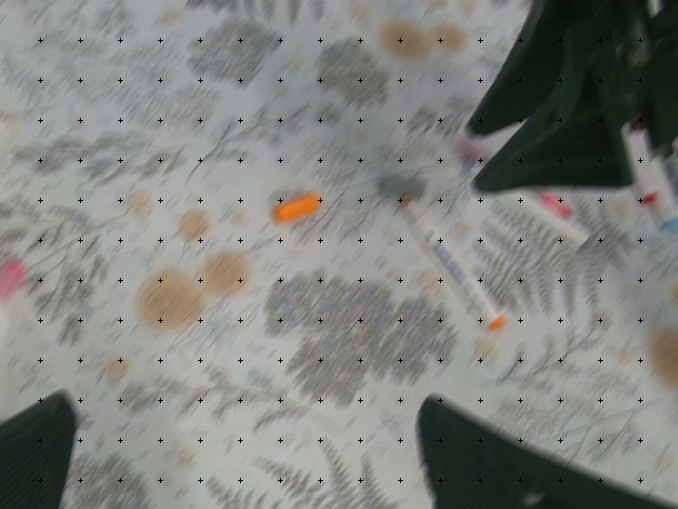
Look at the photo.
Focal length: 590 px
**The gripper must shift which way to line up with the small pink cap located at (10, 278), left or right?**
left

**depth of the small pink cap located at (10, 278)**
~33.6 cm

